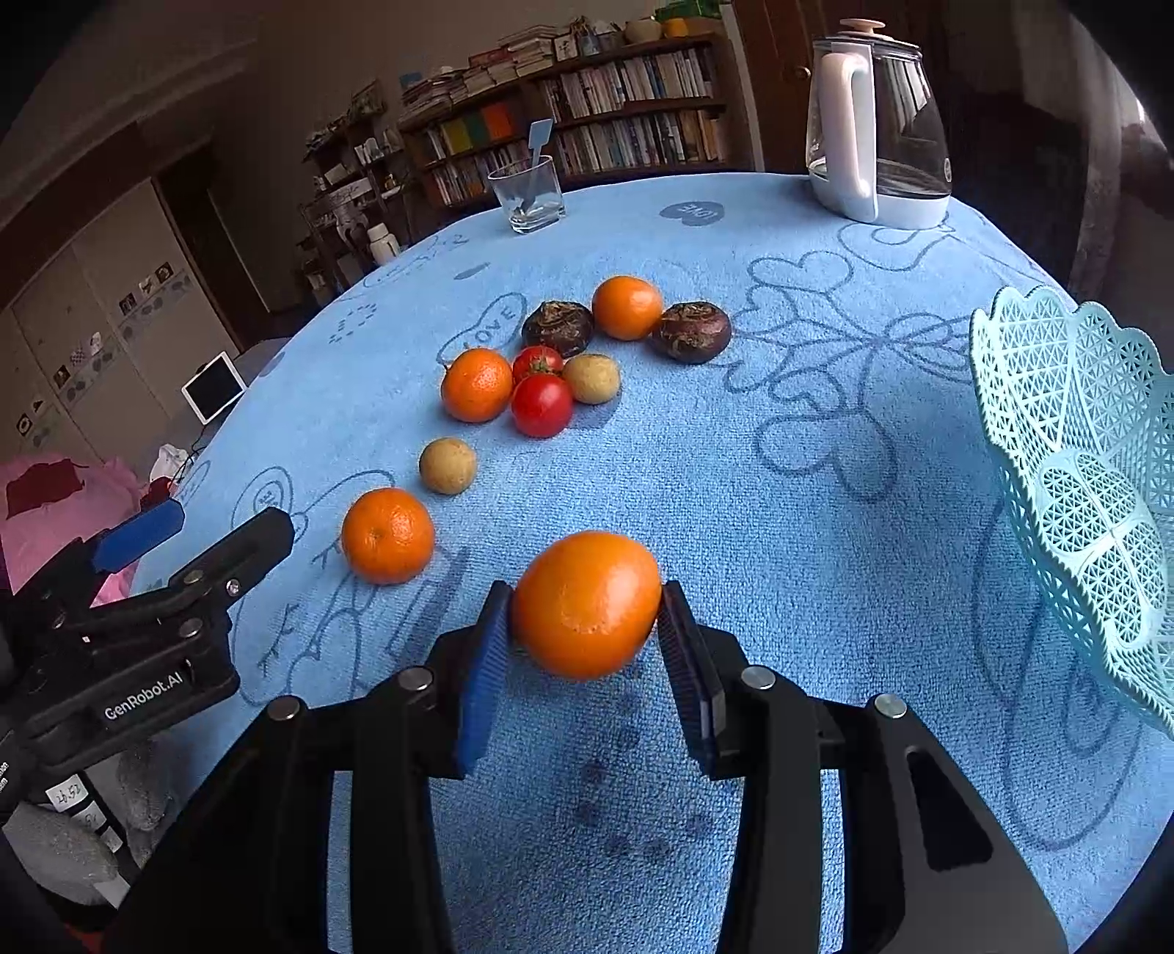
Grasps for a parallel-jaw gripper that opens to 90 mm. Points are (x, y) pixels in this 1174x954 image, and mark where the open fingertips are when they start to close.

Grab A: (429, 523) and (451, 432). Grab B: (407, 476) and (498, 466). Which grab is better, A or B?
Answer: B

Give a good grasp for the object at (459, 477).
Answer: [[400, 473], [510, 465]]

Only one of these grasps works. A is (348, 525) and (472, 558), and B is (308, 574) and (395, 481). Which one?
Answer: A

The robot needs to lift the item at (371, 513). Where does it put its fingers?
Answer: [[349, 600], [445, 495]]

